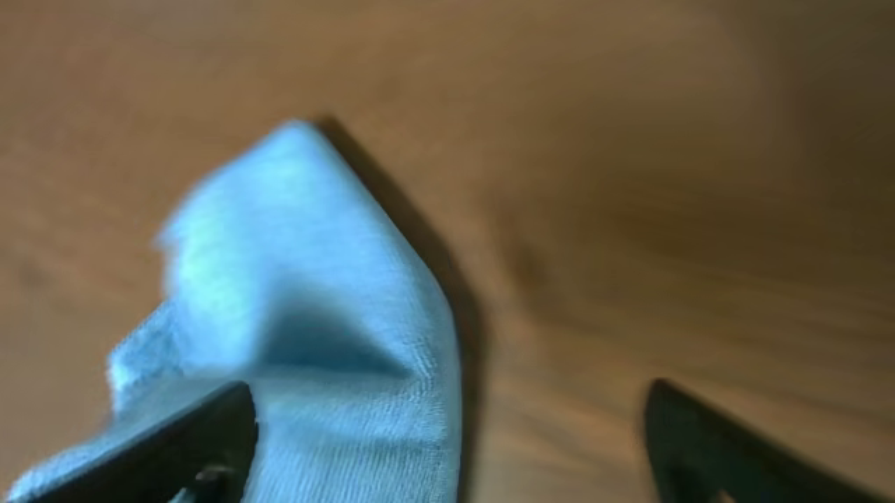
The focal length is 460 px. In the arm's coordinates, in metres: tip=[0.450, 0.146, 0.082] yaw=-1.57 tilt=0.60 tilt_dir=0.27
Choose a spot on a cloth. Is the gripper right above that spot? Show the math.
Cloth: at (302, 312)
Spot straight below the gripper: (484, 368)
Error right in the picture: about -0.076 m
Error up in the picture: about 0.022 m
Picture right, in the arm's axes = (cos(yaw), sin(yaw)) = (cos(-1.57), sin(-1.57)) = (0.001, -1.000)
Picture up, in the arm's axes = (-sin(yaw), cos(yaw)) = (1.000, 0.001)
Move = error right * picture right + error up * picture up = -0.076 * (0.001, -1.000) + 0.022 * (1.000, 0.001) = (0.022, 0.076) m
New position = tip + move = (0.450, 0.146) + (0.022, 0.076) = (0.472, 0.222) m
Distance to move = sqrt(0.022^2 + 0.076^2) = 0.079 m
Lined up (within 0.02 m)? 0.079 >= 0.02, so no
